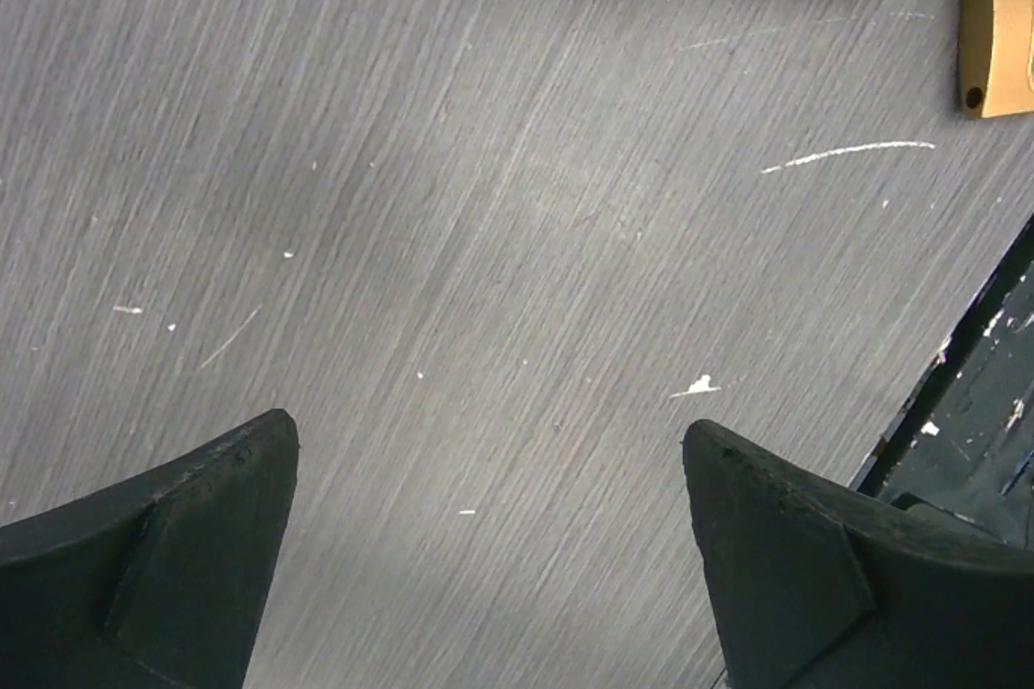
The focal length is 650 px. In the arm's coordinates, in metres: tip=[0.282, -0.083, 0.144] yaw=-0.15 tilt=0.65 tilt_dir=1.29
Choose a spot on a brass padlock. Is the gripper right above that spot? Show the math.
Brass padlock: at (1031, 27)
Where the gripper would land: (460, 325)
Offset right in the image ≈ 0.228 m
Offset up in the image ≈ 0.118 m
Image right, in the arm's axes = (cos(yaw), sin(yaw)) = (cos(-0.15), sin(-0.15)) = (0.989, -0.149)
Image up, in the arm's axes = (-sin(yaw), cos(yaw)) = (0.149, 0.989)
Move = offset right × image right + offset up × image up = 0.228 × (0.989, -0.149) + 0.118 × (0.149, 0.989) = (0.243, 0.083) m
Target = tip + move = (0.282, -0.083) + (0.243, 0.083) = (0.525, 0.000) m
Length of the move = √(0.243² + 0.083²) = 0.257 m
Lined up (within 0.02 m)? 0.257 ≥ 0.02, so no
